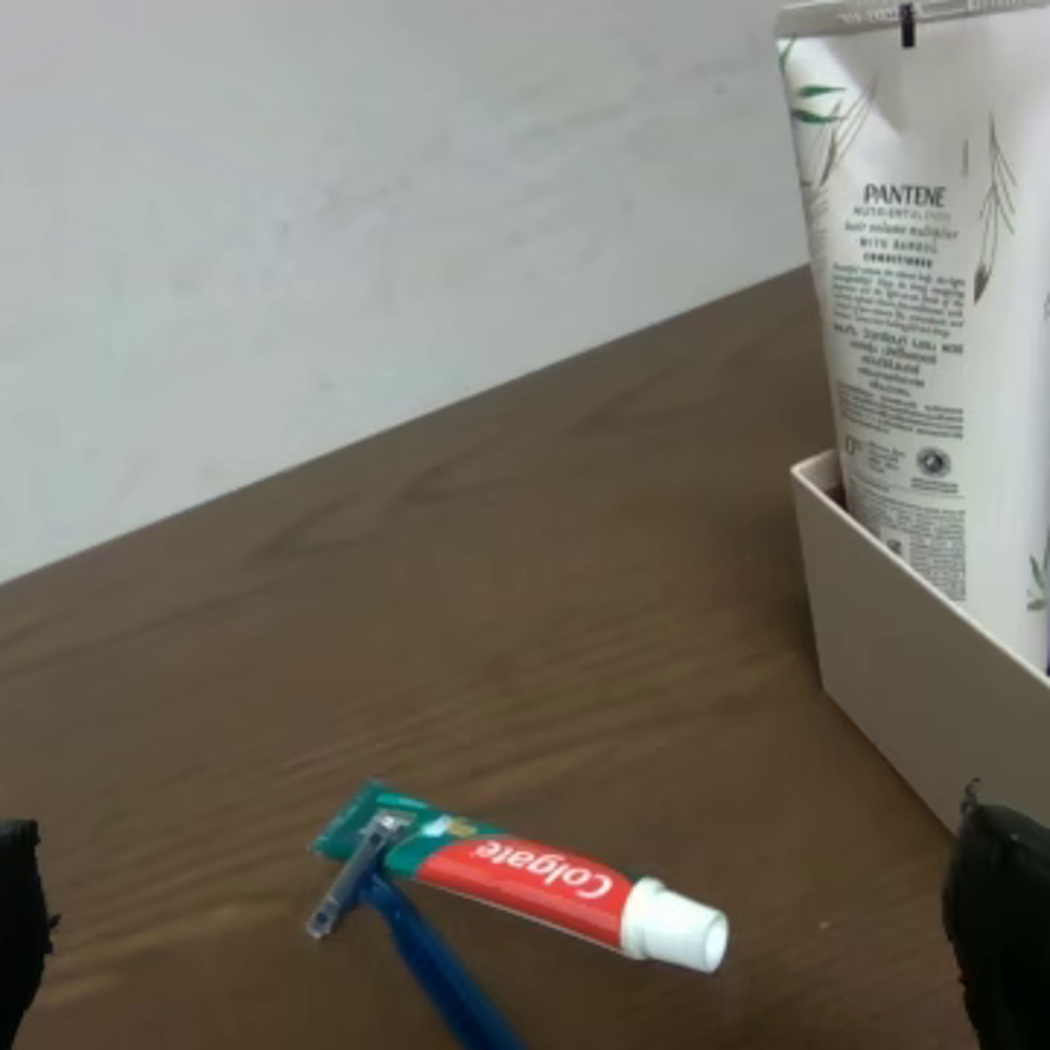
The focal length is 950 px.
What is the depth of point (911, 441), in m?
0.235
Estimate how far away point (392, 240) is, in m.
0.582
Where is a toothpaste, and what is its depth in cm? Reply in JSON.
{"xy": [453, 856], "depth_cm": 29.4}
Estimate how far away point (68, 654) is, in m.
0.508
